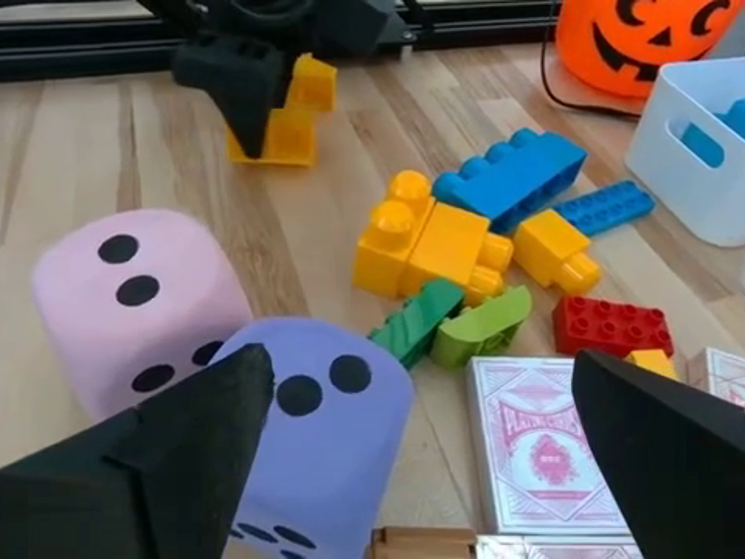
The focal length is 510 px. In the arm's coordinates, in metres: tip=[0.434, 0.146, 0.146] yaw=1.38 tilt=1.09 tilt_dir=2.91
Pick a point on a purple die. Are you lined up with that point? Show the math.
Purple die: at (308, 511)
Where the gripper would land if lowered straight down: (385, 511)
Gap right in the picture ≈ -0.028 m
Gap up in the picture ≈ -0.004 m
Picture right, in the arm's axes = (cos(yaw), sin(yaw)) = (cos(1.38), sin(1.38)) = (0.190, 0.982)
Picture up, in the arm's axes = (-sin(yaw), cos(yaw)) = (-0.982, 0.190)
Move = gap right · picture right + gap up · picture up = -0.028 · (0.190, 0.982) + (-0.004) · (-0.982, 0.190) = (-0.001, -0.028) m
Goal = tip + move = (0.434, 0.146) + (-0.001, -0.028) = (0.433, 0.118) m
Length of the move = √((-0.001)² + (-0.028)²) = 0.028 m
Lined up (within 0.02 m)? 0.028 ≥ 0.02, so no
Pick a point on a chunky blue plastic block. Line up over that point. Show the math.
Chunky blue plastic block: at (612, 207)
Where the gripper would land if lowered straight down: (385, 511)
Gap right in the picture ≈ 0.180 m
Gap up in the picture ≈ 0.242 m
Picture right, in the arm's axes = (cos(yaw), sin(yaw)) = (cos(1.38), sin(1.38)) = (0.190, 0.982)
Picture up, in the arm's axes = (-sin(yaw), cos(yaw)) = (-0.982, 0.190)
Move = gap right · picture right + gap up · picture up = 0.180 · (0.190, 0.982) + 0.242 · (-0.982, 0.190) = (-0.203, 0.223) m
Goal = tip + move = (0.434, 0.146) + (-0.203, 0.223) = (0.231, 0.369) m
Length of the move = √((-0.203)² + 0.223²) = 0.302 m
Lined up already (within 0.02 m)? 0.302 ≥ 0.02, so no
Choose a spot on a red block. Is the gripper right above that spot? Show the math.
Red block: at (609, 326)
Where the gripper would land if lowered straight down: (385, 511)
Gap right in the picture ≈ 0.138 m
Gap up in the picture ≈ 0.121 m
Picture right, in the arm's axes = (cos(yaw), sin(yaw)) = (cos(1.38), sin(1.38)) = (0.190, 0.982)
Picture up, in the arm's axes = (-sin(yaw), cos(yaw)) = (-0.982, 0.190)
Move = gap right · picture right + gap up · picture up = 0.138 · (0.190, 0.982) + 0.121 · (-0.982, 0.190) = (-0.093, 0.159) m
Goal = tip + move = (0.434, 0.146) + (-0.093, 0.159) = (0.341, 0.305) m
Length of the move = √((-0.093)² + 0.159²) = 0.184 m
Lined up (within 0.02 m)? 0.184 ≥ 0.02, so no
